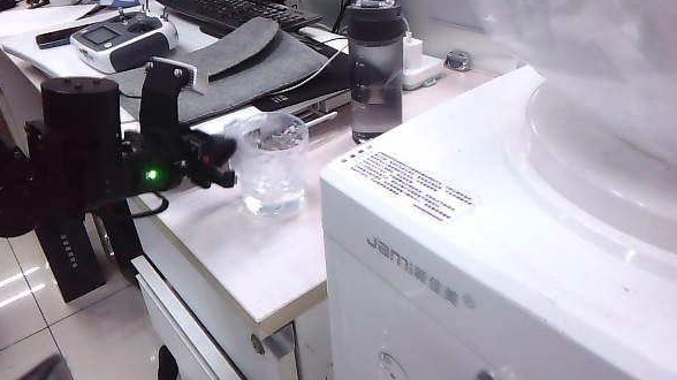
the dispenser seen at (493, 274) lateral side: right
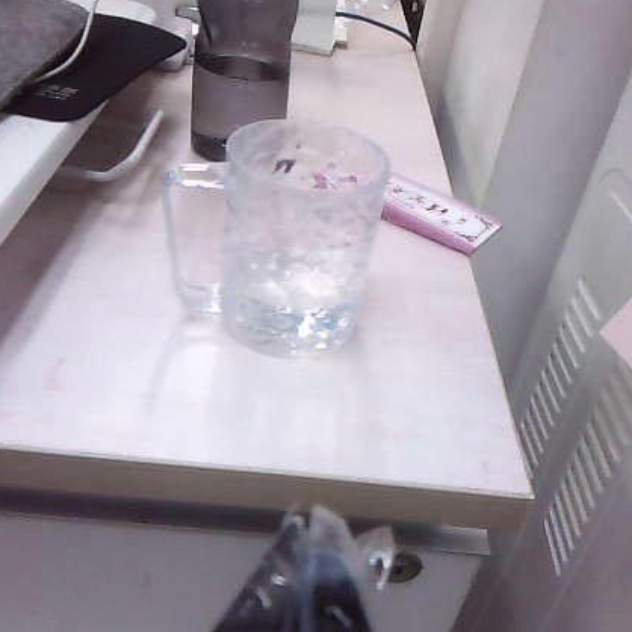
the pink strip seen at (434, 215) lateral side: right
